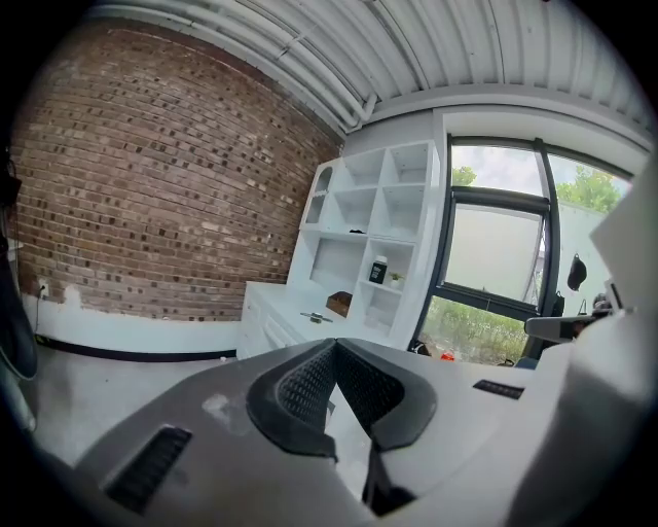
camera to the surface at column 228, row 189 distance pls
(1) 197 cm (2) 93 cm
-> 2
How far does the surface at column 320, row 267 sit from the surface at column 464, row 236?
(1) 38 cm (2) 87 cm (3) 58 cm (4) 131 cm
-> 4
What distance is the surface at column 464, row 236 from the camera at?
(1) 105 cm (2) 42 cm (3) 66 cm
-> 1
